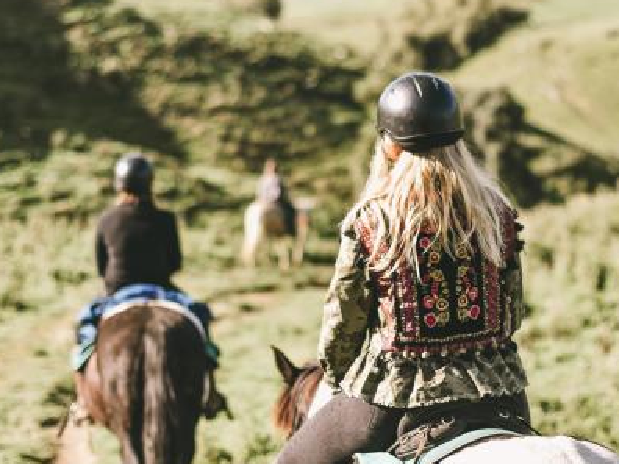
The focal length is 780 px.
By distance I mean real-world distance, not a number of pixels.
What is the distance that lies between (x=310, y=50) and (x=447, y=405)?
1060 inches

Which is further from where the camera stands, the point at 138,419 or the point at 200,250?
the point at 200,250

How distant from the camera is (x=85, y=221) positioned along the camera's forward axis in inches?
735

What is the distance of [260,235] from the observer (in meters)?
15.9

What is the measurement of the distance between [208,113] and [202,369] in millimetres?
19959

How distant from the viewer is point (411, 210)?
318 cm

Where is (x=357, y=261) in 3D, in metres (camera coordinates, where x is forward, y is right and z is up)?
(3.37, 0.21, -0.13)

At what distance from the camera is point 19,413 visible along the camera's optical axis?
949 cm

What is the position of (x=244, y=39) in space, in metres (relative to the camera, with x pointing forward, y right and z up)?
(28.87, -2.34, 7.09)

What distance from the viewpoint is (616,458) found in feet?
9.39

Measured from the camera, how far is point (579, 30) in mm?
31566

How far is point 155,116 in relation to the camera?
25187mm

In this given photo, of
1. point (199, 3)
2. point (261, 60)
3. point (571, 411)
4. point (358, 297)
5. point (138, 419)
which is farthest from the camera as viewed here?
point (199, 3)

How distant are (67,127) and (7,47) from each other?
4.81m

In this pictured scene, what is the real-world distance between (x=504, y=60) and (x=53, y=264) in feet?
80.5

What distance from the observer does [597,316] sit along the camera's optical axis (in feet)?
32.7

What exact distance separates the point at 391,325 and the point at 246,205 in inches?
670

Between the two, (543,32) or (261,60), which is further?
(543,32)

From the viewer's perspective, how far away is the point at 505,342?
11.5 ft

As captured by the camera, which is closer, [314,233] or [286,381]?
[286,381]

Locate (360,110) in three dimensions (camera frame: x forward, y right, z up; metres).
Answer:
(26.68, 1.77, 4.20)

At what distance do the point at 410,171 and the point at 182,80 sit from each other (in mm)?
24229

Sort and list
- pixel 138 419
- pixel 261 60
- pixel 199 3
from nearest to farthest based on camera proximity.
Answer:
pixel 138 419 → pixel 261 60 → pixel 199 3
